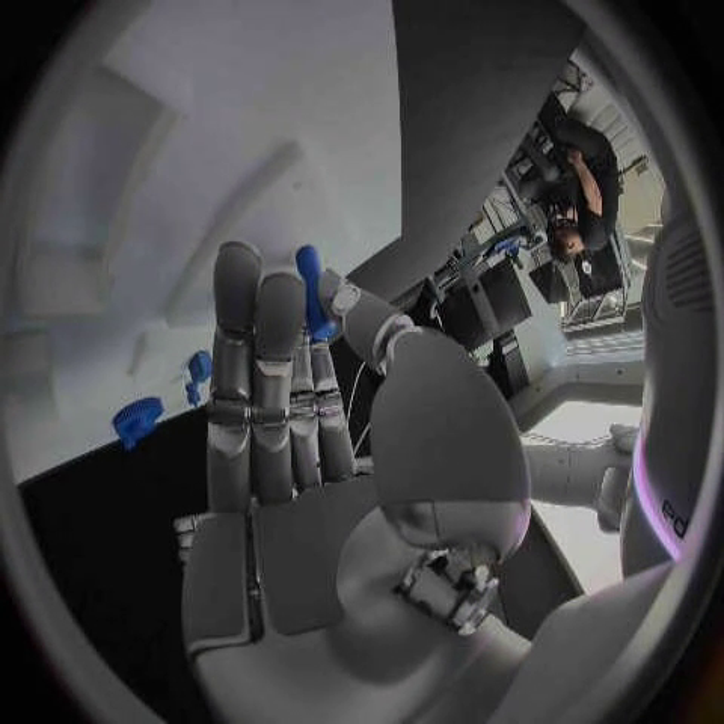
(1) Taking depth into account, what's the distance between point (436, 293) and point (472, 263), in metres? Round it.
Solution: About 0.25 m, straight-line.
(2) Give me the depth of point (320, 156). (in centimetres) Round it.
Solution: I'd estimate 7 cm.
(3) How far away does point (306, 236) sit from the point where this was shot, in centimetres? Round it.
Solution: 12 cm or so.
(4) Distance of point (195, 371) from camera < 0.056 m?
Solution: No
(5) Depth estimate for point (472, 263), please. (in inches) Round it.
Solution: Roughly 37 in from the viewpoint.
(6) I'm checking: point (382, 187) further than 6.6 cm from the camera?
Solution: Yes
